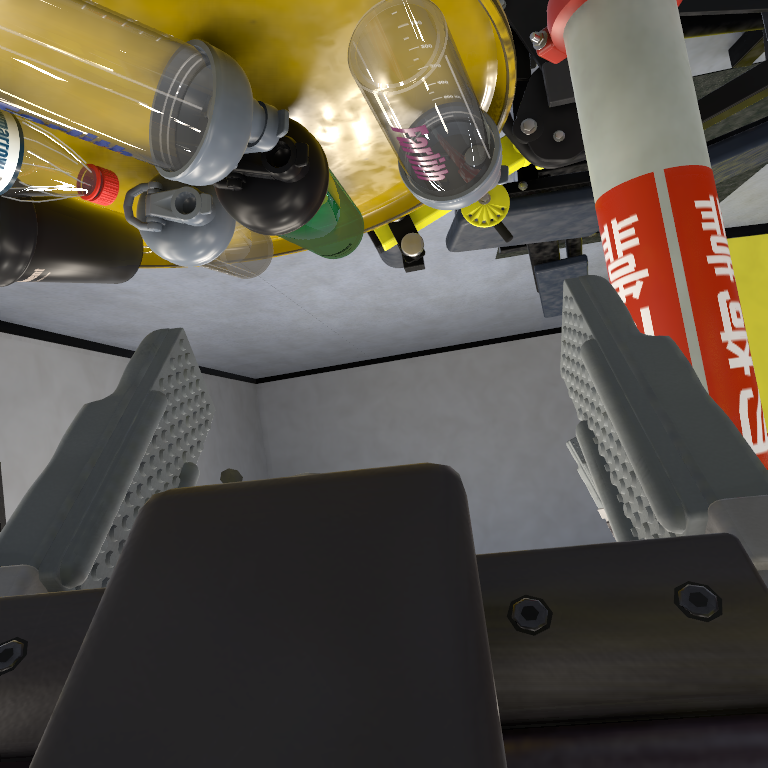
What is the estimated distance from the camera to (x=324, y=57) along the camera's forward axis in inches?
17.58

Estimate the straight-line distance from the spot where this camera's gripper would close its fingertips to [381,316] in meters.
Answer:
5.654

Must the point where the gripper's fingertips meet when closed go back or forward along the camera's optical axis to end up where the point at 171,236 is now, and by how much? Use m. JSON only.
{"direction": "forward", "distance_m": 0.395}

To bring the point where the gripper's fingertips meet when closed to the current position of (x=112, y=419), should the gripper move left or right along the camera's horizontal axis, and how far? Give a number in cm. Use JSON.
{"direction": "left", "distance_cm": 5.4}

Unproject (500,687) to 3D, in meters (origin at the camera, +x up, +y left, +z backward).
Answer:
(-0.030, -0.012, -0.060)

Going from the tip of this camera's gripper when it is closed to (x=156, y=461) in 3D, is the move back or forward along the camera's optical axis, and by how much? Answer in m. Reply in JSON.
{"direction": "back", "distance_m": 0.028}

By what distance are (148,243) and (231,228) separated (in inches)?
3.06

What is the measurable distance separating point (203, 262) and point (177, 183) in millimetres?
74

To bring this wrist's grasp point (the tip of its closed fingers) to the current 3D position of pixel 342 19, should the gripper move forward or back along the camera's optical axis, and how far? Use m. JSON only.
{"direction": "forward", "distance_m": 0.251}

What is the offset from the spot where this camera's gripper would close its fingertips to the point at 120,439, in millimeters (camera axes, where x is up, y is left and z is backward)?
(-20, 50, 39)

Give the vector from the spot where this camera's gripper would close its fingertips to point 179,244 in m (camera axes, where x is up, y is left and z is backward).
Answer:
(0.119, 0.186, -0.397)

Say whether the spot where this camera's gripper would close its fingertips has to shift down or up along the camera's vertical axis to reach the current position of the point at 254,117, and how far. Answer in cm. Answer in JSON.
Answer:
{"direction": "up", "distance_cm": 17.0}

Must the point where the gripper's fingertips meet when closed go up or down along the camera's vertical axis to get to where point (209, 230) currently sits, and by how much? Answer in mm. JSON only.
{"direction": "up", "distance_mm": 132}

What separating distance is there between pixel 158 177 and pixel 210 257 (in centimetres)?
8.4

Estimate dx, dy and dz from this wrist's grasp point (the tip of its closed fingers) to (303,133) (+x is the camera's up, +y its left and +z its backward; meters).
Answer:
(0.194, 0.063, -0.330)

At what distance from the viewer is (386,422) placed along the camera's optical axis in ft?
28.201

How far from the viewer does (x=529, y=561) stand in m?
0.071

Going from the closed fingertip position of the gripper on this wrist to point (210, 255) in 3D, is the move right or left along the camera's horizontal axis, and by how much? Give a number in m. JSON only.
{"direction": "left", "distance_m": 0.163}

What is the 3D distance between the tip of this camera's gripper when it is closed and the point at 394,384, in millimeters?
8462

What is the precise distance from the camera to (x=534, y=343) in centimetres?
840.0
